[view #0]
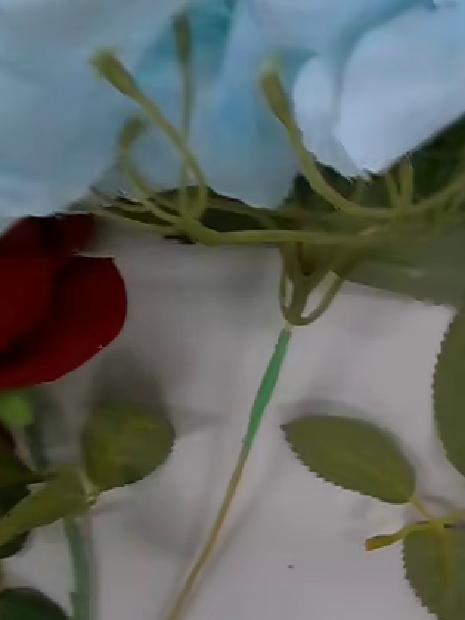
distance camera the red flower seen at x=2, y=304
Estimated at 6.2 inches.
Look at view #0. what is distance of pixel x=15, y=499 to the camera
Somewhere near 9.1 inches.
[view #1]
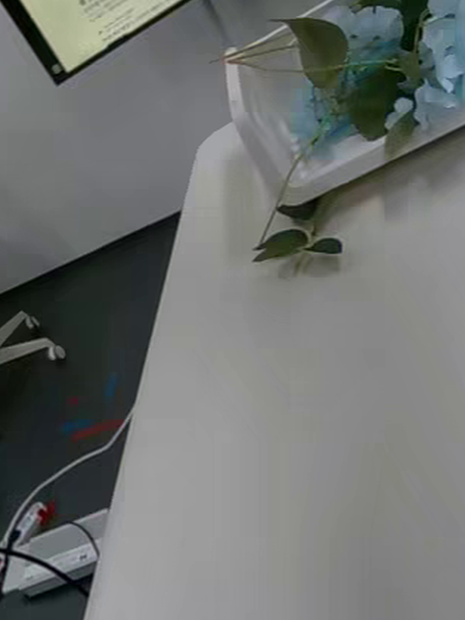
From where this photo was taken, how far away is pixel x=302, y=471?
14.5 inches, roughly.
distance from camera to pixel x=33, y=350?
It's 91.9 inches away.
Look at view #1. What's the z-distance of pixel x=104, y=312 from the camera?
Depth: 95.0 inches.
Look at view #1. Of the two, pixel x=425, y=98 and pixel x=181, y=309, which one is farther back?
Farther: pixel x=181, y=309
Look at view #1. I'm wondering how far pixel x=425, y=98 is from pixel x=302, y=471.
Best guess: 13.6 inches.
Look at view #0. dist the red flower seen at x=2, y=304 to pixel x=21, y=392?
That's roughly 1.0 inches.
